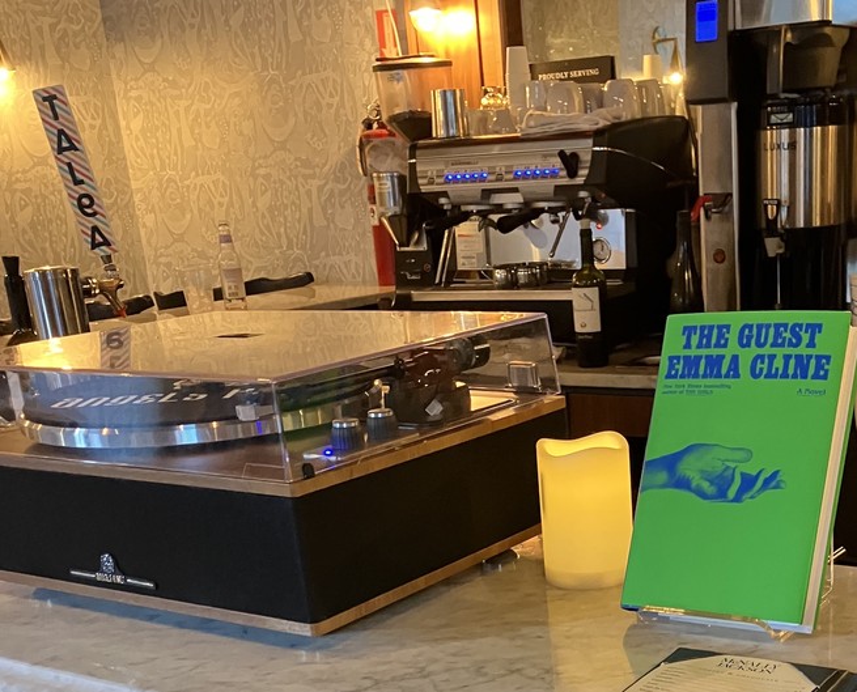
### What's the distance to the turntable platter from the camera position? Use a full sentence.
From where the picture was taken, the turntable platter is about 4.7 feet away.

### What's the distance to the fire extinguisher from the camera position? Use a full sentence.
From where the picture was taken, the fire extinguisher is about 11.4 feet away.

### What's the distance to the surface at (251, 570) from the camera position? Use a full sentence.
From where the picture was taken, the surface at (251, 570) is about 4.5 feet away.

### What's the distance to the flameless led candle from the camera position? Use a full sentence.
From where the picture was taken, the flameless led candle is about 4.6 feet away.

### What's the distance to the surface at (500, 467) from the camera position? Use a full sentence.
From where the picture was taken, the surface at (500, 467) is about 4.9 feet away.

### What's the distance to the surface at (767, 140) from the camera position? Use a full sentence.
From where the picture was taken, the surface at (767, 140) is about 8.5 feet away.

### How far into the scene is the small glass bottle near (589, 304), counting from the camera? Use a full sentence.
The small glass bottle near (589, 304) is at a depth of 9.1 feet.

